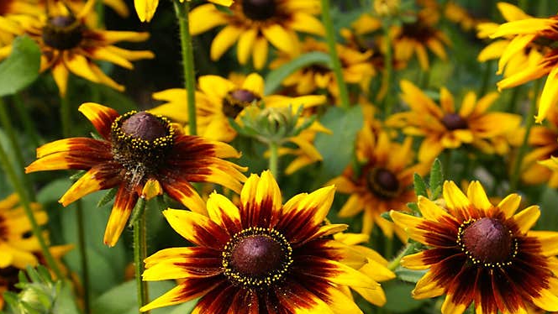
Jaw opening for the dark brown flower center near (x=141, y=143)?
approx. 2.1cm

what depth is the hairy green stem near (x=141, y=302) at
approx. 50.4cm

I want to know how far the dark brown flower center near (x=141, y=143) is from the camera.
approx. 49.4cm

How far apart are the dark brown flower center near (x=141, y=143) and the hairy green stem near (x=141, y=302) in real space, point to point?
approx. 5.6cm

